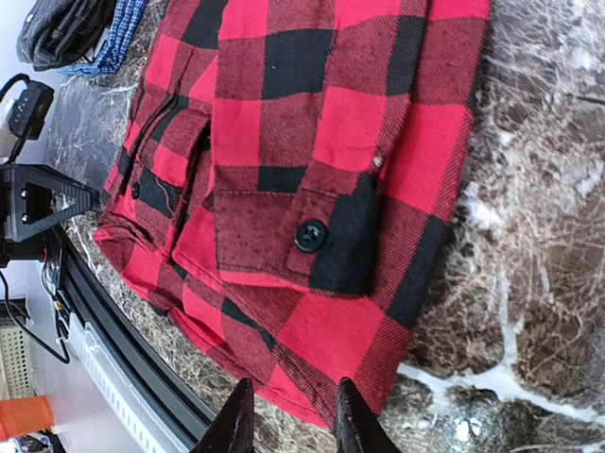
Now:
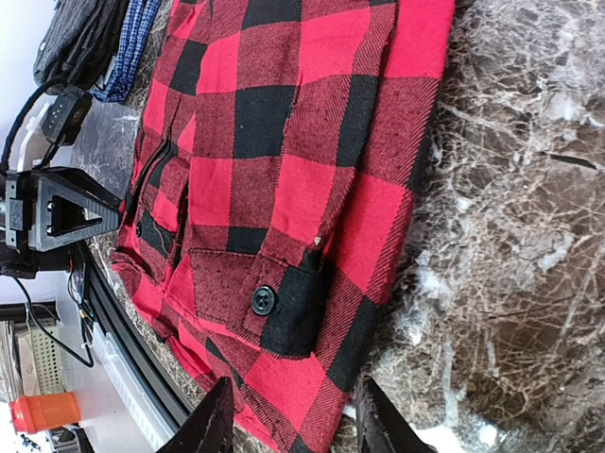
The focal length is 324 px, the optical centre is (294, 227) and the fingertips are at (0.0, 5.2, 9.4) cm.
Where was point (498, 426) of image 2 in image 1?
[556, 355]
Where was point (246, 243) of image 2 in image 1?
[280, 183]
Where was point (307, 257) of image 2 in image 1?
[367, 179]
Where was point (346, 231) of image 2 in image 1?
[399, 159]
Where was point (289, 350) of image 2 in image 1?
[345, 286]
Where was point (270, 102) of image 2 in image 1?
[306, 44]
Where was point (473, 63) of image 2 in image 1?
[501, 20]
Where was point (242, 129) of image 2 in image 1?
[274, 70]
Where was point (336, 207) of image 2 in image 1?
[394, 128]
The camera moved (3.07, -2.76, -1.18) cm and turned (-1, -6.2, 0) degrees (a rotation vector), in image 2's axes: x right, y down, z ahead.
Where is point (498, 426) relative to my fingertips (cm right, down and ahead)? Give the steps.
In image 1: (556, 355)
Lens distortion: too large to triangulate
Depth by eye ≈ 8.8 cm
Right of the camera ≈ 7.6 cm
Down from the camera ≈ 7.4 cm
From the fingertips = (right, down, depth) − fingertips = (7.6, 7.4, 8.8) − (0.0, 5.2, 9.4) = (7.6, 2.2, -0.6) cm
Between the fingers? no
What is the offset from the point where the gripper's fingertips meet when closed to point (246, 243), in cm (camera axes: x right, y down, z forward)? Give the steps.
In image 1: (280, 183)
Lens distortion: small
Without the rotation = (280, 183) rotated by (1, 6.2, 0) degrees = (315, 177)
Parallax in x = 315 − 246 = 69 px
Pixels from centre = 315 − 294 = 21 px
Depth = (focal length × move right − pixels from centre × move ahead) / parallax = (324 × 3.07 − 21 × (-1.18)) / 69 = (994.68 − (-24.78)) / 69 = 1019.46 / 69 = 14.8 cm
Right of the camera = (x − centre x) × depth / focal length = (246 − 294) × 14.8 / 324 = -2.2 cm
Down from the camera = (y − centre y) × depth / focal length = (243 − 227) × 14.8 / 324 = 0.7 cm
From the fingertips = (right, down, depth) − fingertips = (-2.2, 0.7, 14.8) − (0.0, 5.2, 9.4) = (-2.2, -4.5, 5.4) cm
Between the fingers? no
